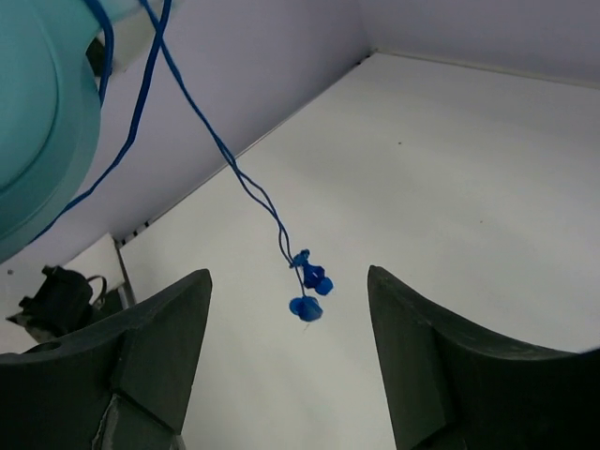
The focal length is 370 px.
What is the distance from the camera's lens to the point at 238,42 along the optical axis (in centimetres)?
72.9

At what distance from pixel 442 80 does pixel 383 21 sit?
236mm

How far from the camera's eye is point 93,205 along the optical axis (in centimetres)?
74.0

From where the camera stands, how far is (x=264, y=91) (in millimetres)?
802

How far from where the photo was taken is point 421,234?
1.510 feet

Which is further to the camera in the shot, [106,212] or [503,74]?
[106,212]

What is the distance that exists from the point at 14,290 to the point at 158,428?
46.0 cm

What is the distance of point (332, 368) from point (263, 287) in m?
0.157

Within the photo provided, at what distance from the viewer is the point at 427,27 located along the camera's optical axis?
706 millimetres

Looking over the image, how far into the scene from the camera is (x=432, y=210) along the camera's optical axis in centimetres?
47.7

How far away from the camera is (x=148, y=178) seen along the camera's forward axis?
76.8 centimetres

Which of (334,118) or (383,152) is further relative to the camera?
(334,118)

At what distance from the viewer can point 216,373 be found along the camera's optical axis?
44.7 centimetres

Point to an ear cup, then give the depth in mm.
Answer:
[37, 122], 202 mm

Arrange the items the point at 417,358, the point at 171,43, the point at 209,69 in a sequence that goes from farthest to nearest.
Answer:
1. the point at 209,69
2. the point at 171,43
3. the point at 417,358

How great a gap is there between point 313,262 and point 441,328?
417 mm

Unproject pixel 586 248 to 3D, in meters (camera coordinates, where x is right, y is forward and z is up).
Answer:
(0.286, 0.369, -0.021)

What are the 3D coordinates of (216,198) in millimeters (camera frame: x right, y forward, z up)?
(-162, 702, 56)
